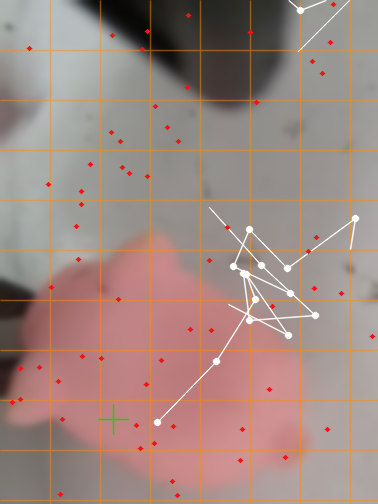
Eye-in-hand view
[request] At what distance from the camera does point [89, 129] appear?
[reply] ~0.122 metres
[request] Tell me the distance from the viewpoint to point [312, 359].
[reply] ~0.096 metres
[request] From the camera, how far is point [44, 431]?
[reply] ~0.101 metres
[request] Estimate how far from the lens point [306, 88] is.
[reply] ~0.117 metres
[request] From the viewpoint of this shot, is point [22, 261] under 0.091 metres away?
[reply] nope
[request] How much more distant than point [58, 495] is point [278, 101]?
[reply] ~0.022 metres
